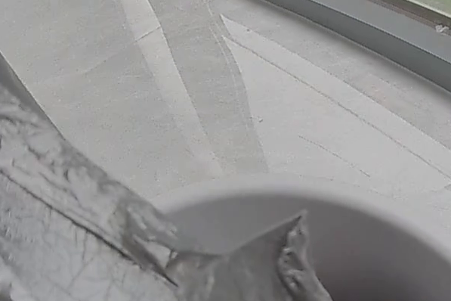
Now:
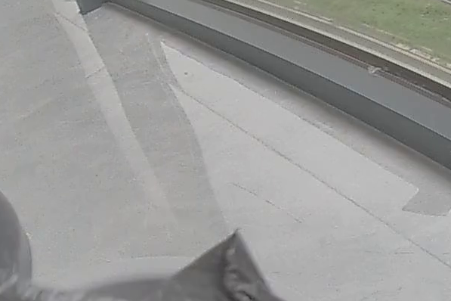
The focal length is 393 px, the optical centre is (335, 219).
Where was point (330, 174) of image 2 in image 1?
[397, 130]
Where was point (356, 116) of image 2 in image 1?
[422, 74]
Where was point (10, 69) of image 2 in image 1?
[66, 29]
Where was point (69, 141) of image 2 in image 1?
[130, 95]
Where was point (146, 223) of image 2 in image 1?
[211, 173]
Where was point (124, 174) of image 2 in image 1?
[187, 125]
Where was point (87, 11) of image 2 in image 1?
out of view
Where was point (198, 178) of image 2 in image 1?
[263, 130]
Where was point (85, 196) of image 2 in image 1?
[148, 146]
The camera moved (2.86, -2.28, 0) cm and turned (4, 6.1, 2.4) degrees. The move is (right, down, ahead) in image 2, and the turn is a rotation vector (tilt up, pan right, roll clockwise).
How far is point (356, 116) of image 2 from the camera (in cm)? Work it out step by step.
In image 1: (422, 74)
Lens distortion: too large to triangulate
Depth by eye ≈ 57.1 cm
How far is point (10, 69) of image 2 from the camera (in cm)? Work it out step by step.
In image 1: (66, 29)
Lens distortion: too large to triangulate
Depth by eye ≈ 76.4 cm
